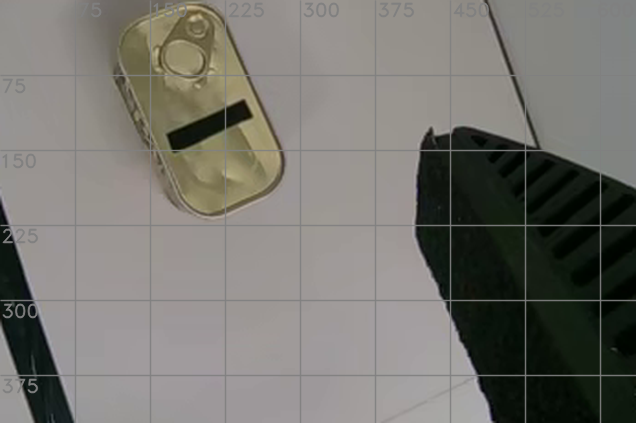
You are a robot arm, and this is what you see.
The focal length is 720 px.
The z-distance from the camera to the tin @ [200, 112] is 34.1 centimeters.
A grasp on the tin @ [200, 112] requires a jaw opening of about 5.9 centimeters.
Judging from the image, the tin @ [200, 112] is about 10.1 centimeters long.
